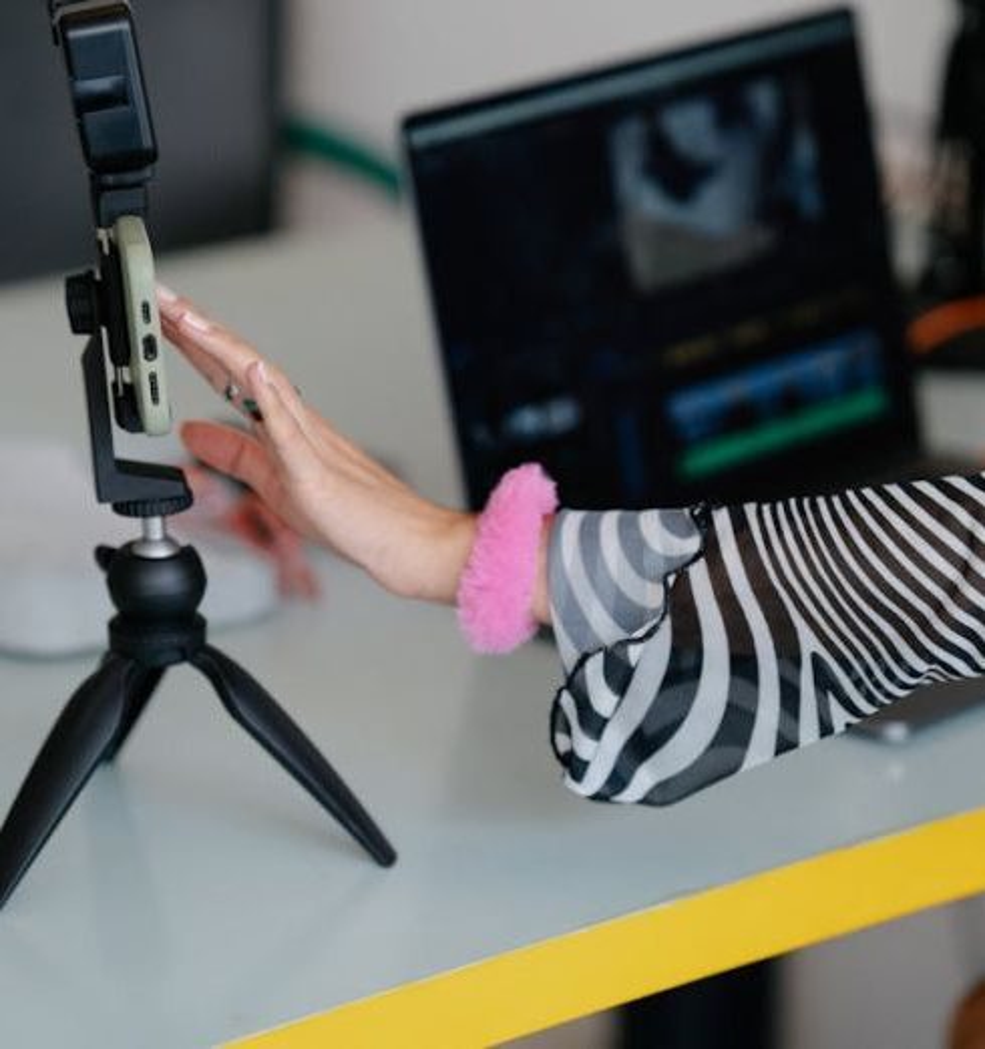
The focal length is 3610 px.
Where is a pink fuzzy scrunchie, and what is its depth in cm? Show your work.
Pixel: (505, 561)
Endpoints: (485, 650), (529, 463)
Size in the image = √((529 - 485)² + (650 - 463)²) = 192 px
Actual size ≈ 8.9 cm
Depth = focal length × actual size / size in the image = 3610 × 8.9 / 192 = 167.3 cm
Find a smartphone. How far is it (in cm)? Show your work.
Pixel: (143, 324)
Endpoints: (129, 216), (157, 435)
Size in the image = √((157 - 129)² + (435 - 216)²) = 221 px
Actual size ≈ 9.5 cm
Depth = focal length × actual size / size in the image = 3610 × 9.5 / 221 = 155.2 cm
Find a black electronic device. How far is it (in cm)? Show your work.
Pixel: (668, 276)
Endpoints: (423, 236), (901, 312)
Size in the image = √((901 - 423)² + (312 - 236)²) = 484 px
Actual size ≈ 27.4 cm
Depth = focal length × actual size / size in the image = 3610 × 27.4 / 484 = 204.4 cm
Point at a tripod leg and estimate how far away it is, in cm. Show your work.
Pixel: (290, 748)
Endpoints: (200, 650), (392, 863)
Size in the image = √((392 - 200)² + (863 - 650)²) = 287 px
Actual size ≈ 13.3 cm
Depth = focal length × actual size / size in the image = 3610 × 13.3 / 287 = 167.3 cm
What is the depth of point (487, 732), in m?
1.817
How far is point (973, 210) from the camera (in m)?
2.480
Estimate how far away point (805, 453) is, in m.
2.136
